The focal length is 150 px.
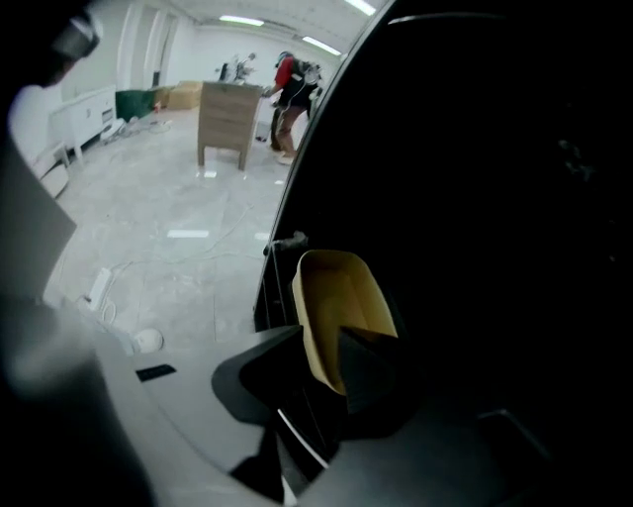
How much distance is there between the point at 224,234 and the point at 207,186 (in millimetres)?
552

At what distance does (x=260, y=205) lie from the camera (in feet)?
3.736

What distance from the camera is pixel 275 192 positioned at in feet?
4.272

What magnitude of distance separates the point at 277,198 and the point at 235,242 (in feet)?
1.917

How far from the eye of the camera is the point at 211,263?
29.43 inches

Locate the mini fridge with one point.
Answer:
[495,199]

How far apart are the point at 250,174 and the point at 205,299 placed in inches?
47.99

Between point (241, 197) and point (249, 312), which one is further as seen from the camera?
point (241, 197)

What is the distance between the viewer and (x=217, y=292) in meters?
0.686

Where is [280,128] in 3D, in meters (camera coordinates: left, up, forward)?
(0.421, 1.369, 1.339)

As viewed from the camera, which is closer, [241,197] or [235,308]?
[235,308]

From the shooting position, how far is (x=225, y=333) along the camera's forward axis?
0.603 metres

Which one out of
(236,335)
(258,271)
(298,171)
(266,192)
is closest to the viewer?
(298,171)

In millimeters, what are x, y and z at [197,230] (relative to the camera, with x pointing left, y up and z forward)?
(787, 145, 809)

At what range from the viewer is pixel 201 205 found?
909 mm

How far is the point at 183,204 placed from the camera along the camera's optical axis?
848mm

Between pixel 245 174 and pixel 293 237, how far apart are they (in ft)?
4.721

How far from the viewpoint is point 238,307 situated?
69.7 centimetres

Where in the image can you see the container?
(341, 292)
